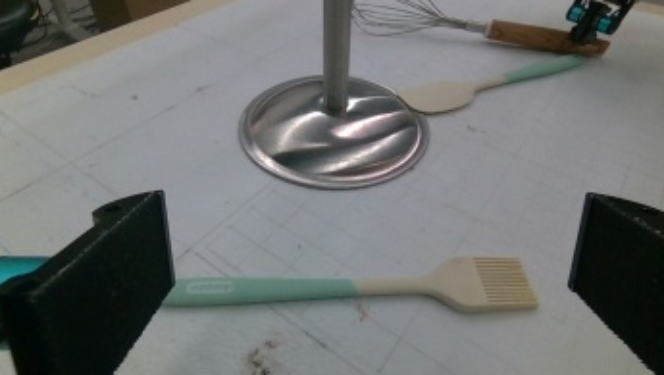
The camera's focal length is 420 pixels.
distance camera the pastry brush at 355,289
Tell me briefly. Not visible? Then just say 'NOT_FOUND'.
=> I'd say 220 mm.
